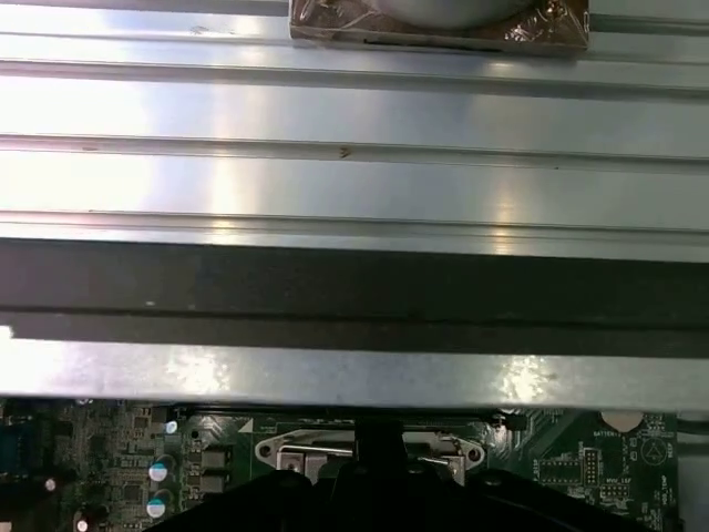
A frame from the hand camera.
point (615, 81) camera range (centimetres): 24
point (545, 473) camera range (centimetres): 20
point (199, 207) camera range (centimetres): 23
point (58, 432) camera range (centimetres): 19
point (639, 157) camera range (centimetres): 24
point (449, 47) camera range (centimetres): 24
